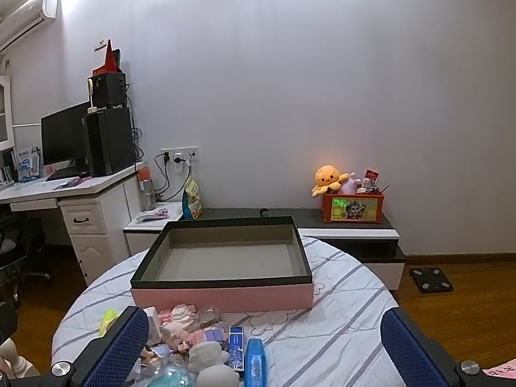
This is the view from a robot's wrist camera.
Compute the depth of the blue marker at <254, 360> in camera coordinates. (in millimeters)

Around 308 millimeters.

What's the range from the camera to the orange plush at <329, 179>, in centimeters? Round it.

Around 141 centimeters.

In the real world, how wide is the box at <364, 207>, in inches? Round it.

Around 6 inches.

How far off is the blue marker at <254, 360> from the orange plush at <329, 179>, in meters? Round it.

Around 1.23 meters.

